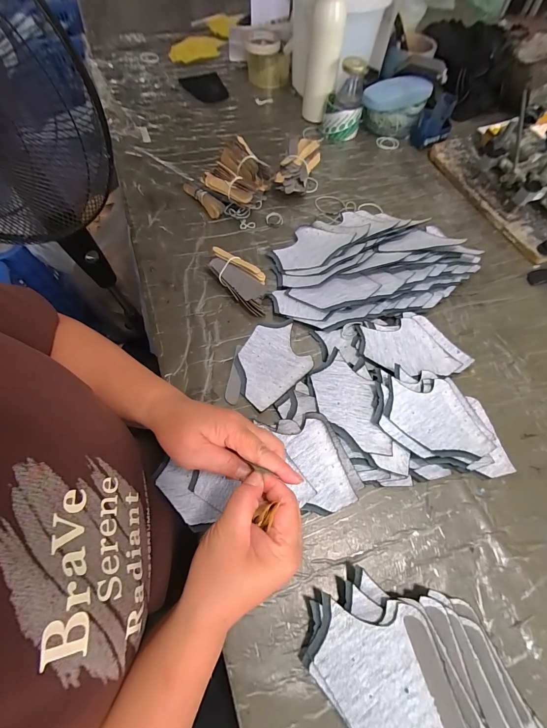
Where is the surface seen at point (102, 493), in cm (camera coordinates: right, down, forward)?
(-13.6, 10.3, 25.1)

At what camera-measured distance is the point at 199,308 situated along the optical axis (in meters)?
0.483

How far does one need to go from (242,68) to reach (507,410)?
0.961 meters

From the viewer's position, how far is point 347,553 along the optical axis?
1.141 feet

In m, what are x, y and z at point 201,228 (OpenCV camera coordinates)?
(-0.127, -0.242, 0.562)

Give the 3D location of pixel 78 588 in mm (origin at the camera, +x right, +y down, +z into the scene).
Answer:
(-128, 148, 208)

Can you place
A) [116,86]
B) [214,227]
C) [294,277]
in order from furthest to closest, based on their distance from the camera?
[116,86]
[214,227]
[294,277]

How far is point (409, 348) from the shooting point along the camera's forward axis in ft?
1.515

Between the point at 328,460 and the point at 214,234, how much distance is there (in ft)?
1.393

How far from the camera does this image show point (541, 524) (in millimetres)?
363

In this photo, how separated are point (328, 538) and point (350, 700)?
0.125 metres

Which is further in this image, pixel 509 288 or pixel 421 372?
pixel 509 288

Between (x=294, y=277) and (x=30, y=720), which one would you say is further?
(x=294, y=277)

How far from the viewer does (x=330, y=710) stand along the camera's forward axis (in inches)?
11.24

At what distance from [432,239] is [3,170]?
0.618m

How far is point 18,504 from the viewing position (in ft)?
0.666

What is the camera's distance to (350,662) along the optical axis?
285 millimetres

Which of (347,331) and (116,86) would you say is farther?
(116,86)

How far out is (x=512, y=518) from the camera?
36.6 centimetres

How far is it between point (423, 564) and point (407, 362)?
0.805 ft

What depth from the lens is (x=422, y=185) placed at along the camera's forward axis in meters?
0.651

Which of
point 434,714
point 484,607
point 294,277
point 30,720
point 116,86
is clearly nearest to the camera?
point 30,720

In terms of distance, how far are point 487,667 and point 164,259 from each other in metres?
0.629
